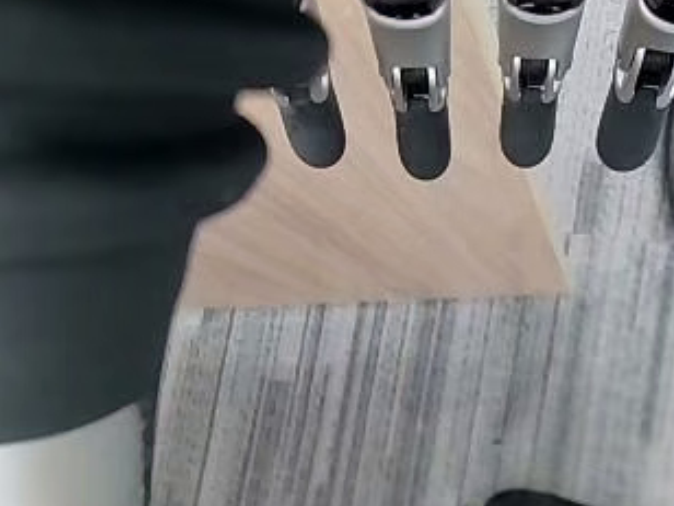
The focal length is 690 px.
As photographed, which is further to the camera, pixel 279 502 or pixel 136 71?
pixel 279 502

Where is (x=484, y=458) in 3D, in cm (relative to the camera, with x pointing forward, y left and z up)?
(59.9, -13.2, -18.6)

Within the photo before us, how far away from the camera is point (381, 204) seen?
0.434 m

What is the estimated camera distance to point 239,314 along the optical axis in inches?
27.87

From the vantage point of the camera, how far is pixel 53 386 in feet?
0.235

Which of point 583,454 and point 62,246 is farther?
point 583,454

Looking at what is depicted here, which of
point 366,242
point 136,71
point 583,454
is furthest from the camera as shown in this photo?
point 583,454

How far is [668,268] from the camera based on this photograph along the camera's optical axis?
1.916 feet

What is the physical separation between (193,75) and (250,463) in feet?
2.132

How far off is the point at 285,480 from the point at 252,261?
0.230m

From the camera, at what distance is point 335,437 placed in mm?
648

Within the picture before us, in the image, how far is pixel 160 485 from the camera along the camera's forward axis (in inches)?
27.43

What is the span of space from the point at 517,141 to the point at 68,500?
13.1 cm

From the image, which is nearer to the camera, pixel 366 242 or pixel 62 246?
pixel 62 246

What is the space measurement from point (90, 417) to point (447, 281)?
1.717 ft

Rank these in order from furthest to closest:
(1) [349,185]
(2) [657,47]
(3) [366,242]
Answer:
(3) [366,242] → (1) [349,185] → (2) [657,47]

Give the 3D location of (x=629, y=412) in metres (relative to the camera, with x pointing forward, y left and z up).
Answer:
(0.568, -0.252, -0.138)

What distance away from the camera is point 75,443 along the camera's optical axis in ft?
0.245

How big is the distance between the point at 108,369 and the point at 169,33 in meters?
0.035

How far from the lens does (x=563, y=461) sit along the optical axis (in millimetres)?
577

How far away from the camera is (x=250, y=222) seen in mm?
482

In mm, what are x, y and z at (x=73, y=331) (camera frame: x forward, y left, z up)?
(70, 26, -8)

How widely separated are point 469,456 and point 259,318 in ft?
0.819
